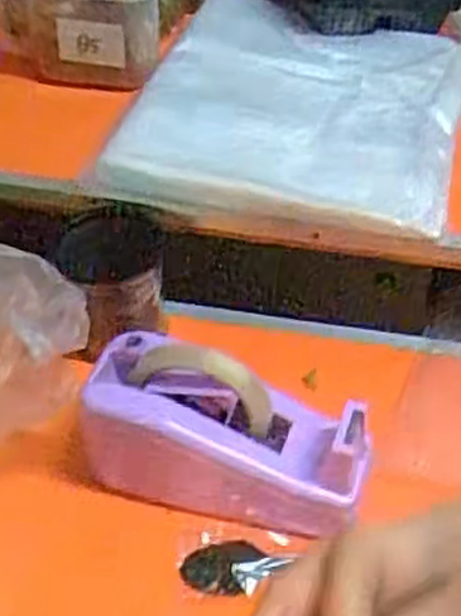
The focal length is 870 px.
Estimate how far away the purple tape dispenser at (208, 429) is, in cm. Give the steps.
Opposite edges: (80, 394), (366, 480)
Physical size ≈ 20.5 cm
Apparent size = √((366 - 80)² + (480 - 394)²) = 299 px
Distance from the camera = focal length · physical size / apparent size = 870 · 20.5 / 299 = 59.6 cm
